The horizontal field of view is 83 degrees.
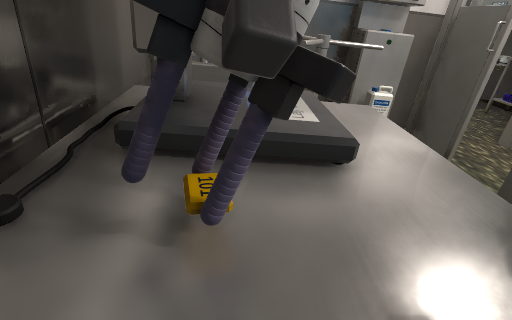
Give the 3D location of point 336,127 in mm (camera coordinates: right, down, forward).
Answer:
(109, -44, 393)

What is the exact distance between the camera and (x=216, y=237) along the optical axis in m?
0.24

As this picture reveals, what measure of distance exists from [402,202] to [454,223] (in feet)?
0.16

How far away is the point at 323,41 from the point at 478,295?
1912 mm

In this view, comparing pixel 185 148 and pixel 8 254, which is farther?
pixel 185 148

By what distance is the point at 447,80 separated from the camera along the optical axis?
2468 mm

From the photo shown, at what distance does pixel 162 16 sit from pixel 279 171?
0.726 ft

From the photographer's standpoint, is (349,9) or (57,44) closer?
(57,44)

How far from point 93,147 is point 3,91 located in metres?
0.10

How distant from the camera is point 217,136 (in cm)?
24.6

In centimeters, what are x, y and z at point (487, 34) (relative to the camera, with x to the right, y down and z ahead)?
(168.2, -91.2, 210.0)

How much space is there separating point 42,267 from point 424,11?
10.153 ft

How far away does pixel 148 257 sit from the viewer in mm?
210

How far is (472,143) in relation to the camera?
10.442 ft

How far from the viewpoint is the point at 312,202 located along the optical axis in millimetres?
296

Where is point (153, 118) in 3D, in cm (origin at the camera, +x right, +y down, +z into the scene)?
(-6.8, -2.7, 19.1)

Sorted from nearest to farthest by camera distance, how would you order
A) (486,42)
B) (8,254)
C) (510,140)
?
(8,254) → (486,42) → (510,140)

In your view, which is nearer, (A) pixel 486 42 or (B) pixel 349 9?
(A) pixel 486 42

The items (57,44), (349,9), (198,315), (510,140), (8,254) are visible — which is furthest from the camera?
(510,140)

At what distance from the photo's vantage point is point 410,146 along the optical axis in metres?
0.47

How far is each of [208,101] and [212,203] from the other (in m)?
0.27

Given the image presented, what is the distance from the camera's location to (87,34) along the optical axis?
45.8cm

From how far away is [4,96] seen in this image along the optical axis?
0.30 metres
